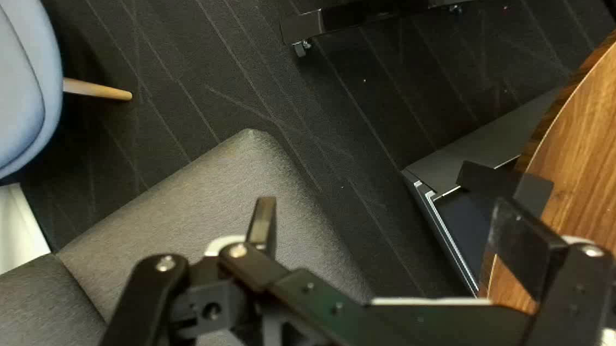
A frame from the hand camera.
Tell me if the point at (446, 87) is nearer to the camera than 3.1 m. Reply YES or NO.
YES

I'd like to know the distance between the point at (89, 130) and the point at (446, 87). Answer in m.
1.29

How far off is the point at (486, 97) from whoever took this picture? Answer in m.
1.34

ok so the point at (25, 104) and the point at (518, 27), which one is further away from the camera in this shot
point at (518, 27)

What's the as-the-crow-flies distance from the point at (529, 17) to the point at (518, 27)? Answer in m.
0.04

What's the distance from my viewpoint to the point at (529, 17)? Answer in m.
1.29

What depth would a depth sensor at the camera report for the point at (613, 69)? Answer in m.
0.33

